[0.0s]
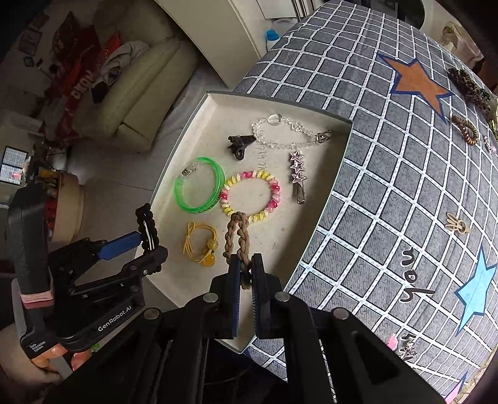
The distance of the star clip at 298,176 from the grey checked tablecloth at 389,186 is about 11.5 centimetres.
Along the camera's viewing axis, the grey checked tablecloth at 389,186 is 17.8 centimetres out.
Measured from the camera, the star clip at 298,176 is 21.0 centimetres away.
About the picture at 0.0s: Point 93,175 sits 147.4 centimetres from the camera.
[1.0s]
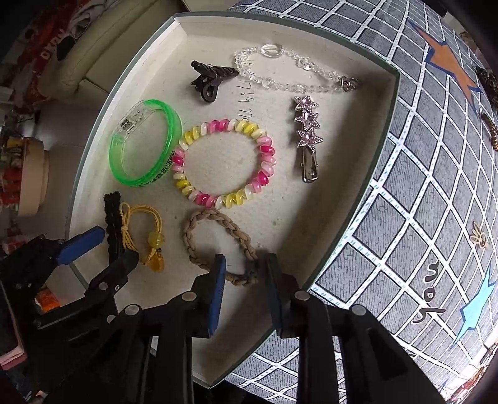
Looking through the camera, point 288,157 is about 12.5 centimetres away.
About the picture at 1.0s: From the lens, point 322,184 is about 12.1 centimetres away.
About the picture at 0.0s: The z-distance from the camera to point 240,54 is 66.8 centimetres.
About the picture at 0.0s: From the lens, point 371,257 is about 18.0 centimetres away.
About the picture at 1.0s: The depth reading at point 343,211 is 10.1 centimetres.
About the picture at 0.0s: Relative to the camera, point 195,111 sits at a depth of 25.4 centimetres.
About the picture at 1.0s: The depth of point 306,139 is 11.5 centimetres.
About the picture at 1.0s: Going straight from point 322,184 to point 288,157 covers 3.0 centimetres.
